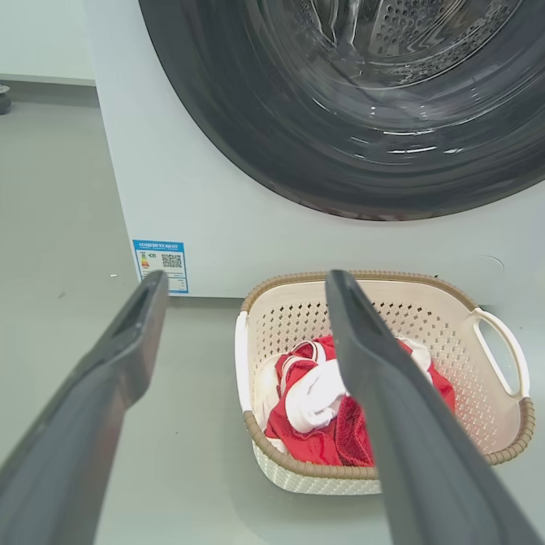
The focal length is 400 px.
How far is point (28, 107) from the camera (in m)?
1.193
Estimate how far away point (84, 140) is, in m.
1.052
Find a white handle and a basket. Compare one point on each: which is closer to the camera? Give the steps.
White handle: pixel (480, 312), depth ~ 46.9 cm
Basket: pixel (429, 314), depth ~ 52.4 cm
Compare the depths: 46.9 < 52.4
Closer to the camera: white handle
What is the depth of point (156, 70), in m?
0.395
